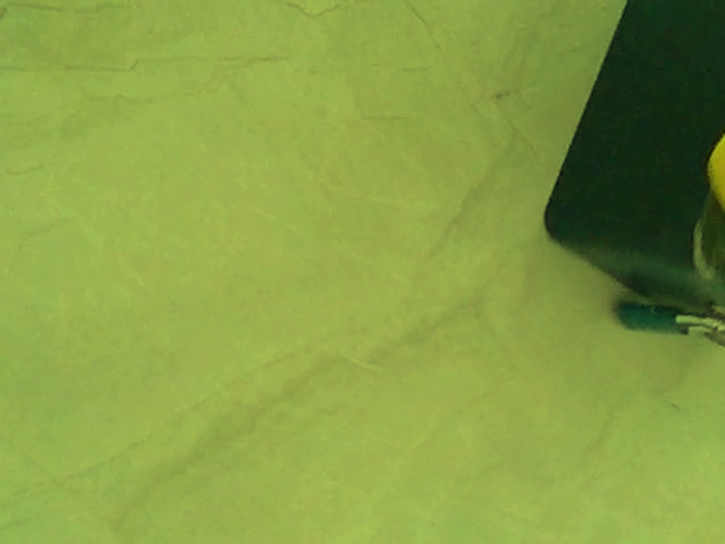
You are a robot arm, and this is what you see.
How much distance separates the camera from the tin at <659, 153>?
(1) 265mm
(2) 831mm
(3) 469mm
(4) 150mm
1

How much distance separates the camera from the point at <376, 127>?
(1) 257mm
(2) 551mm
1

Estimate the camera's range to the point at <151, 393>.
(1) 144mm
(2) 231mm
2

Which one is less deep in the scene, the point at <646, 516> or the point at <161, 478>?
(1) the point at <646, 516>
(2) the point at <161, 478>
2

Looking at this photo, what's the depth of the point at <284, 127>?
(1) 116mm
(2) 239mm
2

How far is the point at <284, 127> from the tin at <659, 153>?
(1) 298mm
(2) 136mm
2

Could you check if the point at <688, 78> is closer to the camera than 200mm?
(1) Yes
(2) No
2

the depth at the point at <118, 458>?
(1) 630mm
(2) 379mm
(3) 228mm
3

